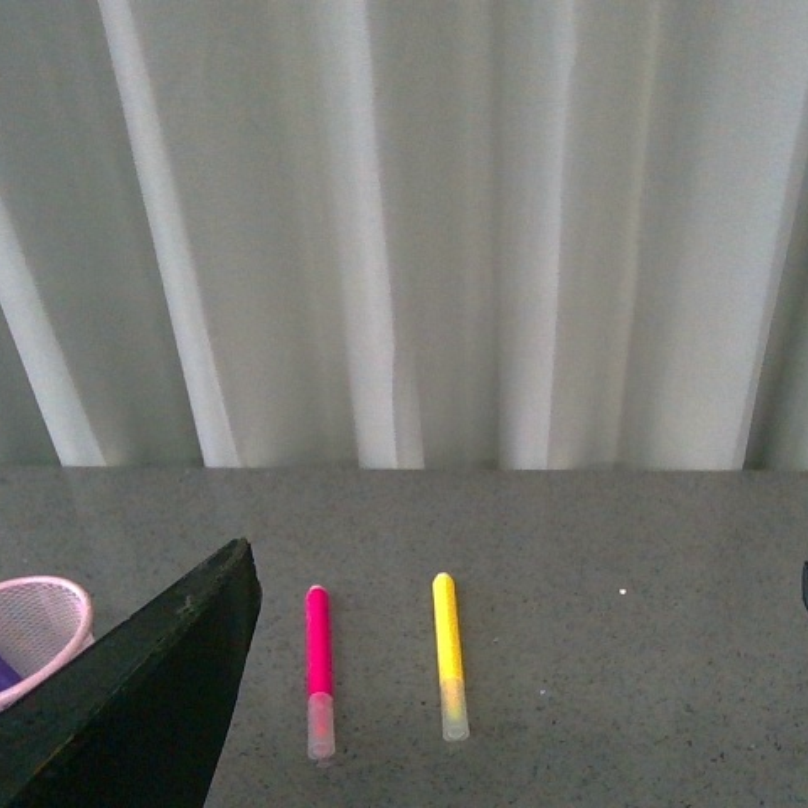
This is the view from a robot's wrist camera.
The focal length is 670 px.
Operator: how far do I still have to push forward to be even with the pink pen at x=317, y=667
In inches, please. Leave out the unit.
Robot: 8.6
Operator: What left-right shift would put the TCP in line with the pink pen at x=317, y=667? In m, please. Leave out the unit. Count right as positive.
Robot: -0.107
